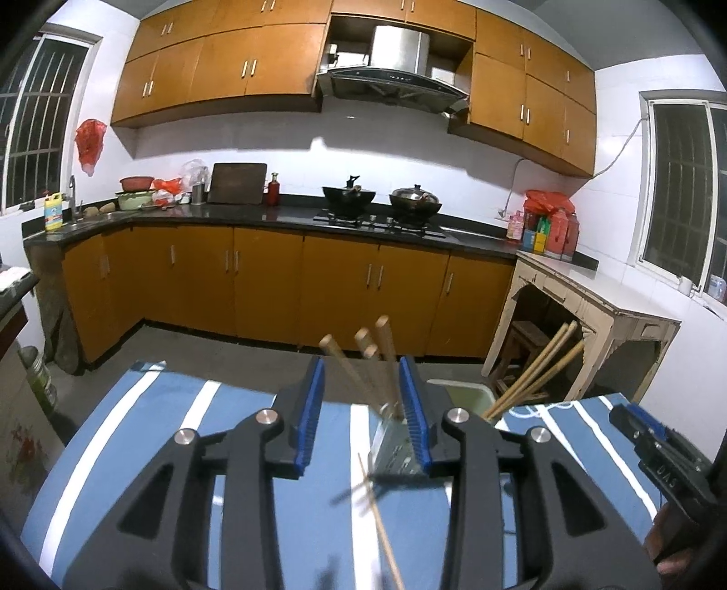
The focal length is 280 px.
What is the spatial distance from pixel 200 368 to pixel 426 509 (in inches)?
55.95

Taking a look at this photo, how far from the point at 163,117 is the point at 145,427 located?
2.156 metres

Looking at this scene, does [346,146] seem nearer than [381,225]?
No

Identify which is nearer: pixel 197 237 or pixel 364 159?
pixel 197 237

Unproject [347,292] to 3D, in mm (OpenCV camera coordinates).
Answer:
(-80, -19, 1469)

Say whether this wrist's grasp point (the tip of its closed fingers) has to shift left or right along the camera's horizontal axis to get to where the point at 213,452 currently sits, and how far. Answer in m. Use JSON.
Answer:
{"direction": "left", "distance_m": 0.044}

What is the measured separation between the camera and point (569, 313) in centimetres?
137.1

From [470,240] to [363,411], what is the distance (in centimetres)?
142.8

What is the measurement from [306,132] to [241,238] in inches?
35.77

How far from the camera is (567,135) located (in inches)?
51.28

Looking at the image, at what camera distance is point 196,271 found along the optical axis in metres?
1.381

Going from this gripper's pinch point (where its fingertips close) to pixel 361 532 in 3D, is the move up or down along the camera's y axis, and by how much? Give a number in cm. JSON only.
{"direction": "down", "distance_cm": 24.4}

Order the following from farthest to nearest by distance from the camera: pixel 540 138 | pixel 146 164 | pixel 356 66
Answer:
pixel 146 164 → pixel 540 138 → pixel 356 66

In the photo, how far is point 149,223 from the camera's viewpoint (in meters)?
1.252

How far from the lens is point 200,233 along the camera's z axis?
1.299 metres

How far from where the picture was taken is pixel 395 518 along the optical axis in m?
0.263

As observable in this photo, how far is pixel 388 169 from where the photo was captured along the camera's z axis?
1.756 meters

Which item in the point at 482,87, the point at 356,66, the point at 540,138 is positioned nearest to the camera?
the point at 356,66

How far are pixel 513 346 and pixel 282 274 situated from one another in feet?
4.284

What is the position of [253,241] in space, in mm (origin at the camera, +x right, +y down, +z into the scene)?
(-560, -279, 1337)

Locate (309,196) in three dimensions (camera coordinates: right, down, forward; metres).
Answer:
(-0.359, -0.675, 1.791)

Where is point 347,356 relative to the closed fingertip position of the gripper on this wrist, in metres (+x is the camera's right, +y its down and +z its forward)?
(-0.090, 0.325, 1.506)

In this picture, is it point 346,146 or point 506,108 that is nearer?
point 506,108

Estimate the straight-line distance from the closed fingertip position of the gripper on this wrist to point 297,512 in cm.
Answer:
27.1

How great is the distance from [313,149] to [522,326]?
1.694 meters

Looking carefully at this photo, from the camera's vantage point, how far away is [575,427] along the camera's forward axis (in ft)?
1.359

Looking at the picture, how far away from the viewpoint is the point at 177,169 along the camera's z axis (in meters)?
1.637
